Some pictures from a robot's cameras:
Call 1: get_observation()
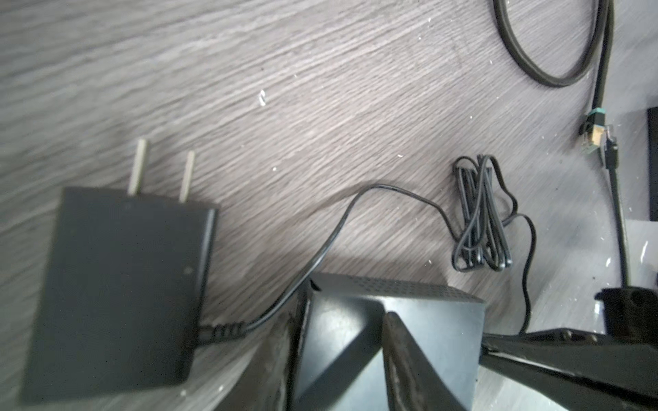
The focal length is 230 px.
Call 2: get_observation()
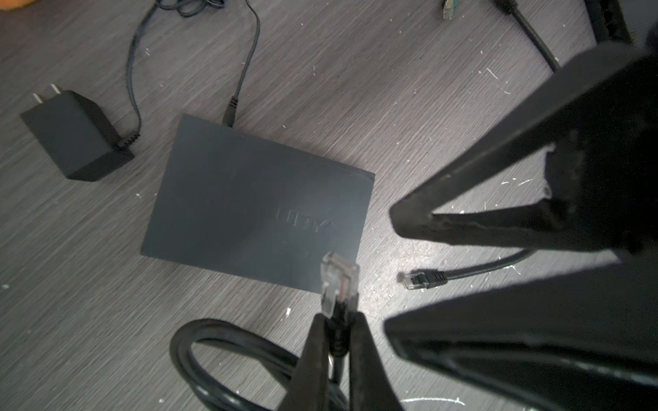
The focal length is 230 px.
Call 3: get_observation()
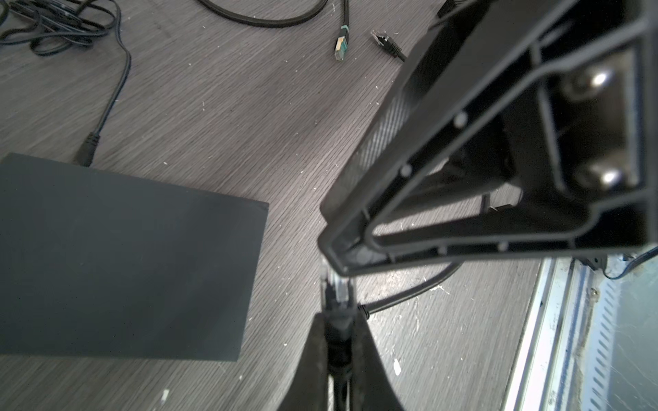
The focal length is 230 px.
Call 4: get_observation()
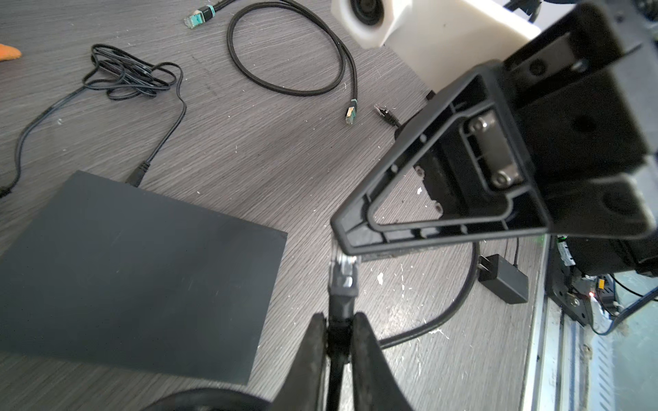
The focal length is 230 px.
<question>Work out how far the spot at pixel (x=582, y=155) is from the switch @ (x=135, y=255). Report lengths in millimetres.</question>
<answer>About 241 mm.</answer>
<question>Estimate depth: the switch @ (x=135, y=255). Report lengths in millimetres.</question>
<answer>Roughly 158 mm from the viewpoint.</answer>
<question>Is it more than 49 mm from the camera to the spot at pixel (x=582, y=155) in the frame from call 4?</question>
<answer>yes</answer>
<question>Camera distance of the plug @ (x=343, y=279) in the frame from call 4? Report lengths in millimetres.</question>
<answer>The camera is 87 mm from the plug @ (x=343, y=279) in the frame from call 4.</answer>
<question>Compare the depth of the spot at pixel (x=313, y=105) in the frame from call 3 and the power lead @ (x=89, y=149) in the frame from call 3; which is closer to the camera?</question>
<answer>The power lead @ (x=89, y=149) in the frame from call 3, by the look of it.</answer>
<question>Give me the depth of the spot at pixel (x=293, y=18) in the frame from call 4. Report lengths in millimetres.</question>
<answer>Looks like 391 mm.</answer>
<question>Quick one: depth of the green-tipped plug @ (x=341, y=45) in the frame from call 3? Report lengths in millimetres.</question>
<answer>Looks like 263 mm.</answer>
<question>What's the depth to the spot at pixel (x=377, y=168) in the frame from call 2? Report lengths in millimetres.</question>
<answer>About 227 mm.</answer>
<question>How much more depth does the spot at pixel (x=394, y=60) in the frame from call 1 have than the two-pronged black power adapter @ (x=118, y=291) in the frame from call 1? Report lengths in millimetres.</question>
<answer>69 mm.</answer>
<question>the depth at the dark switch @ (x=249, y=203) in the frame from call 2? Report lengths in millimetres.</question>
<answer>That's 180 mm.</answer>
